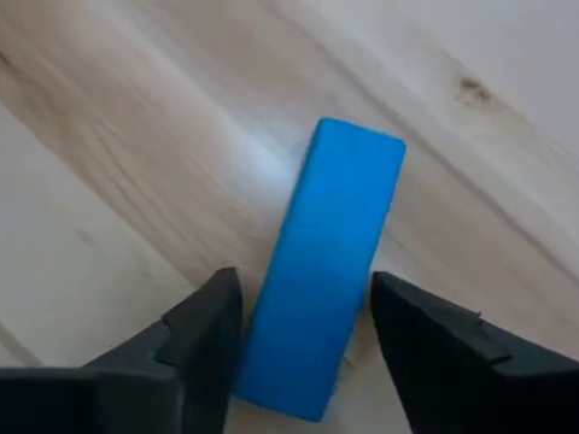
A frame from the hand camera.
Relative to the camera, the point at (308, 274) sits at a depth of 95 mm.
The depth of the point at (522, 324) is 117 mm.
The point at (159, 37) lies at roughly 116 mm from the camera.
